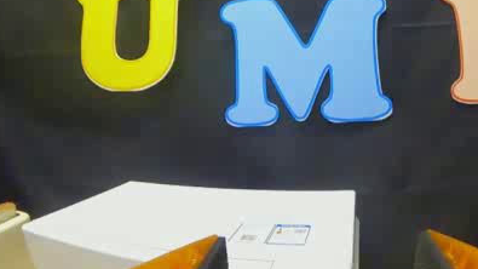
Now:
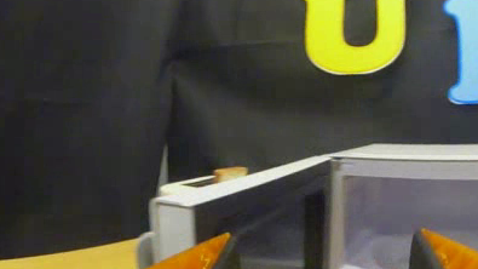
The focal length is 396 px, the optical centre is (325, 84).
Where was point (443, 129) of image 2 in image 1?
[222, 154]
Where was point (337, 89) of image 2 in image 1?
[119, 104]
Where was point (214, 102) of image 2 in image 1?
[9, 119]
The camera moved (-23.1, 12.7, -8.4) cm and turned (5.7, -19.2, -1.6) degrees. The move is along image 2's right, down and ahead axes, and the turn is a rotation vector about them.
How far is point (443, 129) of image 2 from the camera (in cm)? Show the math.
Match in image 1: (222, 154)
Lens distortion: too large to triangulate
Depth: about 89.8 cm
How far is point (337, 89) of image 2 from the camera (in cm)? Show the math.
Match in image 1: (119, 104)
Lens distortion: too large to triangulate
Depth: about 102.8 cm
